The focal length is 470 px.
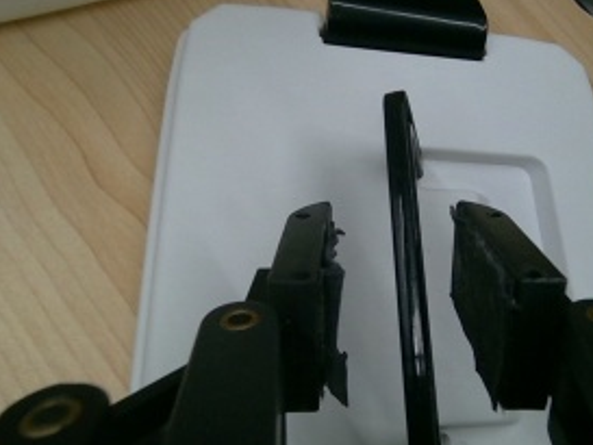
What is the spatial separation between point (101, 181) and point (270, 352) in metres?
0.141

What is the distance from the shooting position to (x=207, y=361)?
2.53 inches

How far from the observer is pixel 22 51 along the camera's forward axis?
0.199m

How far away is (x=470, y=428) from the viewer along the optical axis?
14.4 centimetres

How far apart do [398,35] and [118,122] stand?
115 millimetres

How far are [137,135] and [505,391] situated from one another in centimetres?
16.3

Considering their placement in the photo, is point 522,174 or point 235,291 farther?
point 522,174

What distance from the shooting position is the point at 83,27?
0.676 feet

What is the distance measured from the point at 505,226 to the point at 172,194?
10.6cm

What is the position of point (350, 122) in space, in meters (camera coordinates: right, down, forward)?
(0.020, -0.037, 0.171)

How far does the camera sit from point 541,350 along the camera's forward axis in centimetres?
7.1

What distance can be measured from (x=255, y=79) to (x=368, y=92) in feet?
0.139

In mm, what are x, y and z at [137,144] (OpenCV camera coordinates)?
(-61, -31, 191)

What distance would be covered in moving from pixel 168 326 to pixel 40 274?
0.059 metres

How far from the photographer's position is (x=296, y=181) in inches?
6.37

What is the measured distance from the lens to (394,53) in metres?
0.183

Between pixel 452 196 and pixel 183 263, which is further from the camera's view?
pixel 452 196

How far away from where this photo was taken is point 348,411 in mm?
138

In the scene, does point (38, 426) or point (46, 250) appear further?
point (46, 250)

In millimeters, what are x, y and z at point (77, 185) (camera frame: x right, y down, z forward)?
(-80, -14, 183)

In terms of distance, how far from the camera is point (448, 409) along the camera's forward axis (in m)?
0.144

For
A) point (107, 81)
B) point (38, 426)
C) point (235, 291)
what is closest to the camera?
point (38, 426)

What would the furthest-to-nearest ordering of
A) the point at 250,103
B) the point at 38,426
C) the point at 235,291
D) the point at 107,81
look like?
1. the point at 107,81
2. the point at 250,103
3. the point at 235,291
4. the point at 38,426
